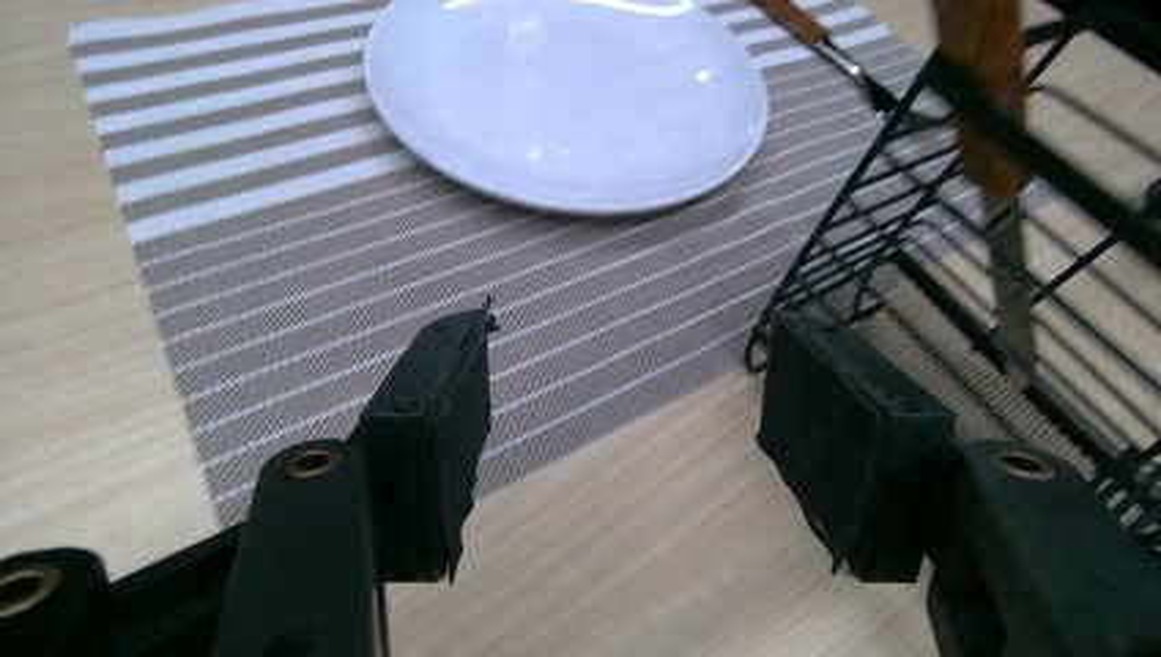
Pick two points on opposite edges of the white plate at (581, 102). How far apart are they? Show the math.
Real size: about 18.9 cm
Opposite edges: (376, 106), (765, 106)
Size in pixels = 765 - 376 = 389 px
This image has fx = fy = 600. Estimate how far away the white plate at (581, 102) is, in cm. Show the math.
Distance = focal length * real size / size in pixels = 600 * 18.9 / 389 = 29.2 cm
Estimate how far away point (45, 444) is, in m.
0.185
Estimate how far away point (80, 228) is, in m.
0.229
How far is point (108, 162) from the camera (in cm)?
24.7
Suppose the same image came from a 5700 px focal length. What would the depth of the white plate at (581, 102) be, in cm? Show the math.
Distance = focal length * real size / size in pixels = 5700 * 18.9 / 389 = 276.9 cm
